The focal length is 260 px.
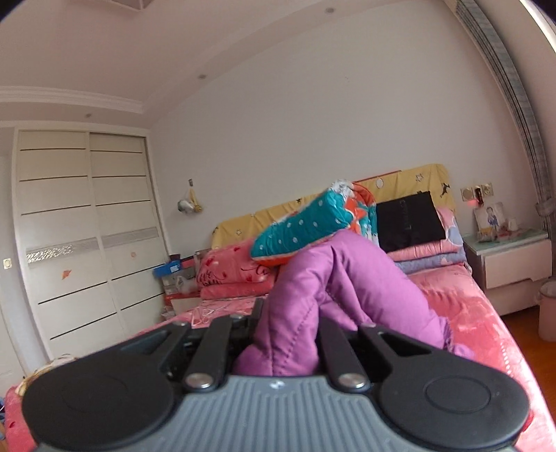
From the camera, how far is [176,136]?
2.22 m

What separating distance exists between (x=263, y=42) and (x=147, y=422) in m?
2.34

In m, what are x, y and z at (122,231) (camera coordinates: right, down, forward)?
(-1.404, -0.123, 2.102)

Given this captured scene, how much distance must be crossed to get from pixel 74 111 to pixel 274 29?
1.92m

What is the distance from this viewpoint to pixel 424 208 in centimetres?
111.0

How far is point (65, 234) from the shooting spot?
161.0cm

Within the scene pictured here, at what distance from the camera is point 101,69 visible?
1467 mm

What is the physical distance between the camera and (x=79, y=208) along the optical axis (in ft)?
5.76

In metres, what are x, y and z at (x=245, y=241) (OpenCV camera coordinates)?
(-0.172, -0.019, 1.500)

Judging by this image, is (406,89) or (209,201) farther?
(209,201)

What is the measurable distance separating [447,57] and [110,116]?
293.0 cm

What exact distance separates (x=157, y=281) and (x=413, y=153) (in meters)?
2.37

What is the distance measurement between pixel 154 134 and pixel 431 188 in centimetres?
258.9

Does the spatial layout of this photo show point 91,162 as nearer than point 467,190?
No

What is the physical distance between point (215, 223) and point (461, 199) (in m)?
1.85

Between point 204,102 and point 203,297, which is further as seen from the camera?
point 204,102

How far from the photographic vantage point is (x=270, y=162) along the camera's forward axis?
1.83 m

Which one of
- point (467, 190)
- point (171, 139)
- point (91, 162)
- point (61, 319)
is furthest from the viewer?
point (171, 139)

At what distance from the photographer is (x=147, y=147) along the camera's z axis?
2.44 meters

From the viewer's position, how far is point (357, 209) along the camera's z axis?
1107 millimetres

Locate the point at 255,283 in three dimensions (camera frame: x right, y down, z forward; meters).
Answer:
(-0.106, 0.206, 1.391)

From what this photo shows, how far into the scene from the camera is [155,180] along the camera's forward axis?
2418 millimetres

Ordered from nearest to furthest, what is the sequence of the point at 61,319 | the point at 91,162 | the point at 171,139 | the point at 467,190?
the point at 467,190
the point at 61,319
the point at 91,162
the point at 171,139
